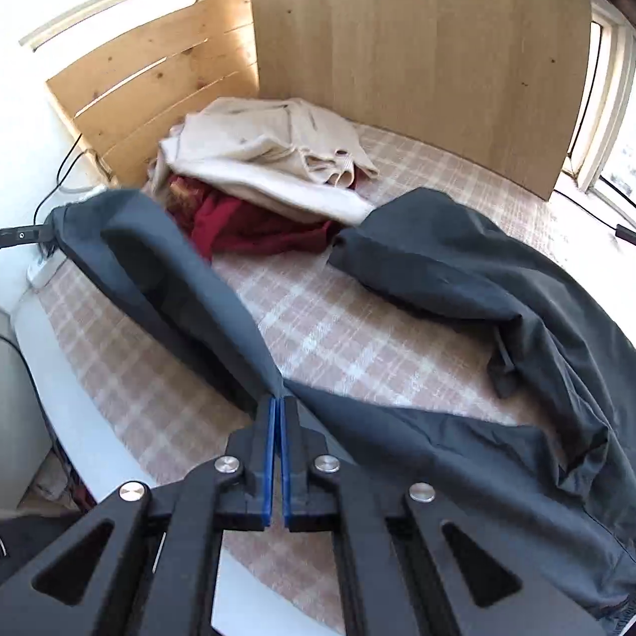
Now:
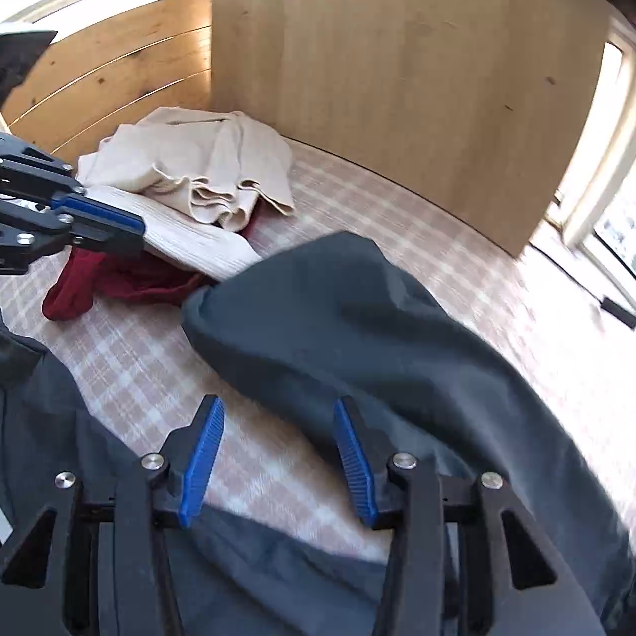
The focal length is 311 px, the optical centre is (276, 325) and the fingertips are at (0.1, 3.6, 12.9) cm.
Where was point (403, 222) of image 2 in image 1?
[460, 179]
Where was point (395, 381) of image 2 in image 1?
[500, 277]
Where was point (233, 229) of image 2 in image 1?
[342, 187]
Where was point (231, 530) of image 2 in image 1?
[409, 419]
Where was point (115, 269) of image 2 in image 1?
[234, 231]
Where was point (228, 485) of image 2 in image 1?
[391, 386]
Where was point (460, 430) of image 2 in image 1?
[544, 313]
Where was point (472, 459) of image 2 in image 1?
[555, 335]
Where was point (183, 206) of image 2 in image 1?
[299, 169]
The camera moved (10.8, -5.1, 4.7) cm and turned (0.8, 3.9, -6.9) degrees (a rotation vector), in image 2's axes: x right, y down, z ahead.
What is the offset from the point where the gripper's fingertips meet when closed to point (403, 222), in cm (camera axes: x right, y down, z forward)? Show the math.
Match in image 1: (460, 179)
Lens distortion: too large to triangulate
Depth by eye ≈ 30.1 cm
Right of the camera ≈ 13.7 cm
Down from the camera ≈ -11.1 cm
From the fingertips = (right, down, depth) - fingertips = (13.7, -11.1, 30.1) - (0.1, 3.6, 12.9) = (13.6, -14.7, 17.2) cm
Between the fingers? no
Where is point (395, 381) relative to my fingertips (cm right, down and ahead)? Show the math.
Match in image 1: (500, 277)
Lens distortion: too large to triangulate
Depth by eye ≈ 21.0 cm
Right of the camera ≈ 8.6 cm
Down from the camera ≈ 4.1 cm
From the fingertips = (right, down, depth) - fingertips = (8.6, 4.1, 21.0) - (0.1, 3.6, 12.9) = (8.5, 0.5, 8.1) cm
Between the fingers? no
